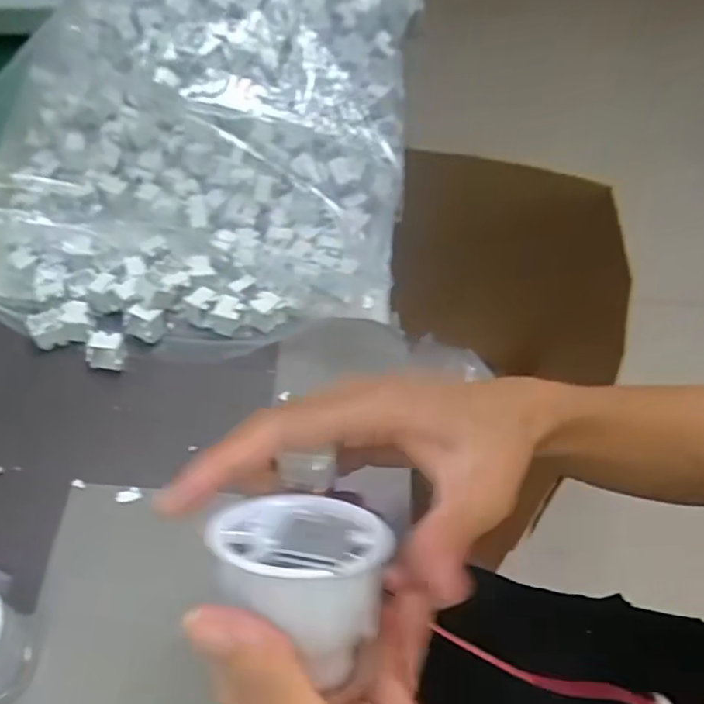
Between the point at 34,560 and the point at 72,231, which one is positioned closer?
the point at 34,560

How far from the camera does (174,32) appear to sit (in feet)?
1.58

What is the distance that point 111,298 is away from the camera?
42.1 centimetres

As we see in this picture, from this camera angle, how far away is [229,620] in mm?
155

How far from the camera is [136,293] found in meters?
0.41

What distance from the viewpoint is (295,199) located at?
1.575 feet

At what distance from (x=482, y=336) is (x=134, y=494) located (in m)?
1.13

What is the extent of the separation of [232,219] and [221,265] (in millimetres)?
44

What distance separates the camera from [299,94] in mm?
498

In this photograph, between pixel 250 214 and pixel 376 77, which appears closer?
pixel 250 214

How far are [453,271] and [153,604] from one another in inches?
40.72

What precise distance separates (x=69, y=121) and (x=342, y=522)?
43.4 centimetres

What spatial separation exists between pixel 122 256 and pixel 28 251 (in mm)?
63

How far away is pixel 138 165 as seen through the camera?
0.50 meters

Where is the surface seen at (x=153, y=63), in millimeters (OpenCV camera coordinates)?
(-154, -212, 506)

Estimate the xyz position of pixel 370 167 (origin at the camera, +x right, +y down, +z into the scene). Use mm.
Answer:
(12, -132, 492)

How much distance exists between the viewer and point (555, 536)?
1.947 ft

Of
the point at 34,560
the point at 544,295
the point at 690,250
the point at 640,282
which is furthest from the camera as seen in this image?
the point at 690,250

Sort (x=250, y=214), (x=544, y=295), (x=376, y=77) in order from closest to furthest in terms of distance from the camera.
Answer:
1. (x=250, y=214)
2. (x=376, y=77)
3. (x=544, y=295)

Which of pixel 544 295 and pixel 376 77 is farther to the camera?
pixel 544 295

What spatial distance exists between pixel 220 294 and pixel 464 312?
0.96 metres

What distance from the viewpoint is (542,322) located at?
139.5cm

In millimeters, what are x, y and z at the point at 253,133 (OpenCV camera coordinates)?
(-74, -154, 483)
